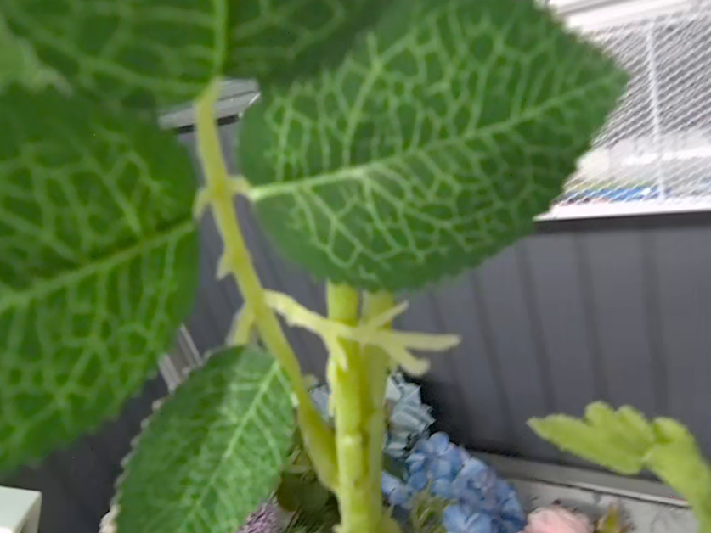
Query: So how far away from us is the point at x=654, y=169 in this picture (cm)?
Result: ~35.9 cm
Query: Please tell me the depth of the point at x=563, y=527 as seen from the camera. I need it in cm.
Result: ~51.6 cm
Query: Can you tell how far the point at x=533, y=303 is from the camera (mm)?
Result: ~585 mm
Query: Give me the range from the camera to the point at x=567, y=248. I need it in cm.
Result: ~53.9 cm
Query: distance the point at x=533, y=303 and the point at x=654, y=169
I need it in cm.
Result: ~24.4 cm
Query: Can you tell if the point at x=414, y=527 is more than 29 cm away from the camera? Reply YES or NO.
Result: YES
